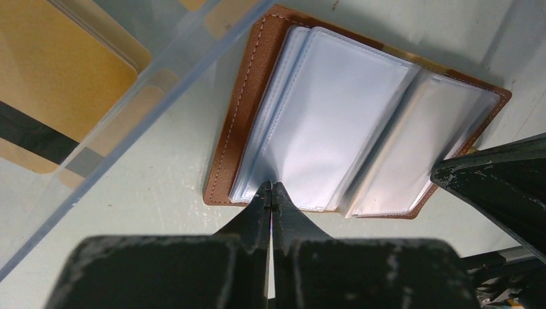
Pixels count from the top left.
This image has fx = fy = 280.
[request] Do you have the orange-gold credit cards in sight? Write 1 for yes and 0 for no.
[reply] 1
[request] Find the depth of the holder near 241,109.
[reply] Roughly 12.5 cm
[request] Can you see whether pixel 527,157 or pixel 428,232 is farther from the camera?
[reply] Pixel 428,232
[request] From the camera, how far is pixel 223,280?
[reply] Roughly 3.2 cm
